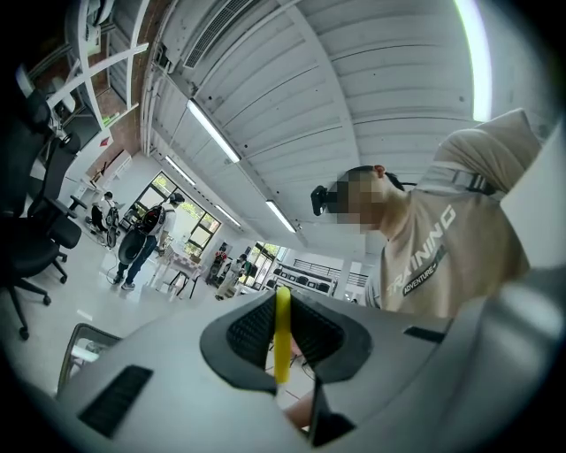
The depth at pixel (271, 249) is 6.30 metres.
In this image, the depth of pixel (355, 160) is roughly 1.39 metres.
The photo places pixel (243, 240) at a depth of 6.23 metres.
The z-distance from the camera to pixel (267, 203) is 2.79 metres.
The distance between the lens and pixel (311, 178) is 2.21 metres.
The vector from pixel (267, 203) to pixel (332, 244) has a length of 2.34 metres.
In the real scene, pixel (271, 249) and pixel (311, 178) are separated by 4.66 metres, point to point.
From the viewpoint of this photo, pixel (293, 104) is 1.30 metres away.
